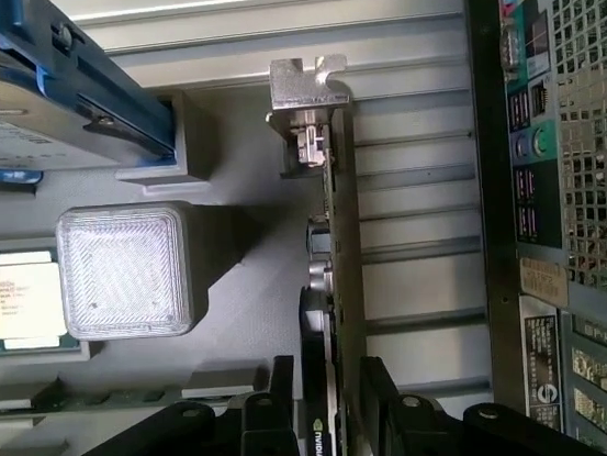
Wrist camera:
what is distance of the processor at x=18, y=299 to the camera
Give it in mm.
214 mm

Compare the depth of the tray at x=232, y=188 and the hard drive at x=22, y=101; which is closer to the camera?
The hard drive

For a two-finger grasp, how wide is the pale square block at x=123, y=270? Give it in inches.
1.2 in

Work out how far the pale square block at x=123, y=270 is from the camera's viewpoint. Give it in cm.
9.0 cm

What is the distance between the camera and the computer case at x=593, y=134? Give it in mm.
151 mm

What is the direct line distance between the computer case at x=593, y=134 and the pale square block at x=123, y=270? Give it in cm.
15.9 cm

